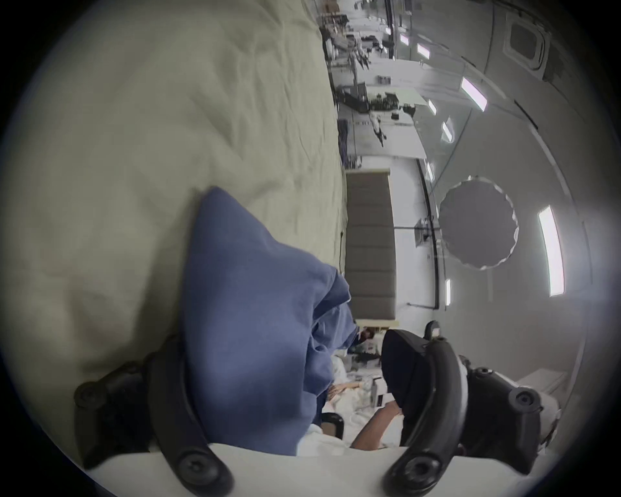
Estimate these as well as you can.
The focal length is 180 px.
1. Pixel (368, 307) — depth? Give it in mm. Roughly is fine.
1108 mm
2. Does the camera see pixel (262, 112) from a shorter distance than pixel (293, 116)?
yes
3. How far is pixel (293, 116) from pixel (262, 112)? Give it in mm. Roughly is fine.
96 mm
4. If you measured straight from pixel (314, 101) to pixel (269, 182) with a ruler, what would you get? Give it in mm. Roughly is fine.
318 mm
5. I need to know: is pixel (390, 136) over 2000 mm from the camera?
yes
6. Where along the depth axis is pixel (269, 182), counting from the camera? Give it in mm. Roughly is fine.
149 mm
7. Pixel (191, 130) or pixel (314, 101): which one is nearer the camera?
pixel (191, 130)
